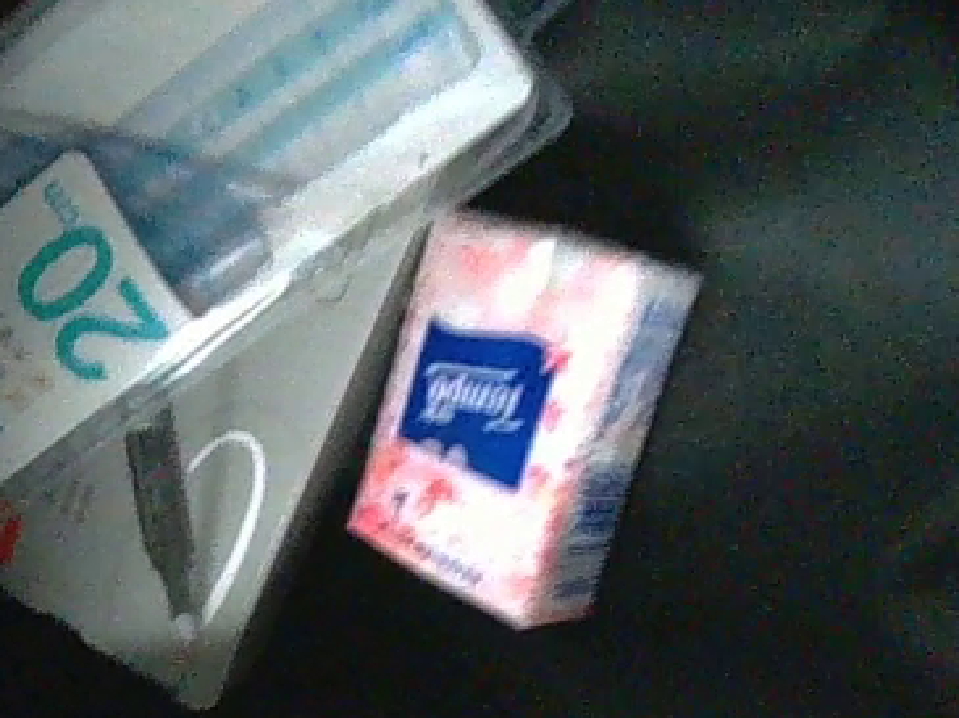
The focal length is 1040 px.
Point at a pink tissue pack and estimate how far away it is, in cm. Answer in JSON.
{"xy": [529, 414], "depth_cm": 20.8}
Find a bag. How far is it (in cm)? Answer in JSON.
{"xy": [897, 330], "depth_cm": 19.1}
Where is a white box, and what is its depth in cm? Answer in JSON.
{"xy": [169, 556], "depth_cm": 25.2}
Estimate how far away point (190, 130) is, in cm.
22.0
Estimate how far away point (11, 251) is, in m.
0.23
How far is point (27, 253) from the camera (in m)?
0.23
